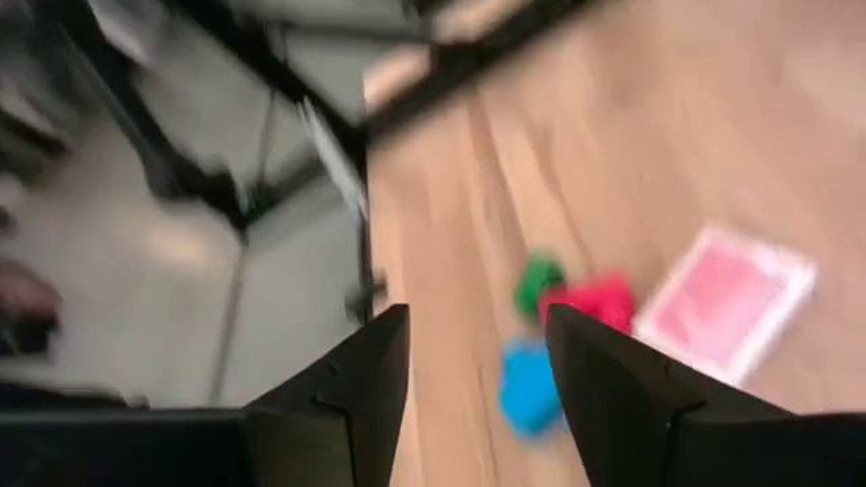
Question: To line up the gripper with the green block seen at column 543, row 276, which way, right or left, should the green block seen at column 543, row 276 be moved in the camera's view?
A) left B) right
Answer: A

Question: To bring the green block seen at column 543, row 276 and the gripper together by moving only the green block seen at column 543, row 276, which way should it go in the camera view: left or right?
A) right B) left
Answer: B

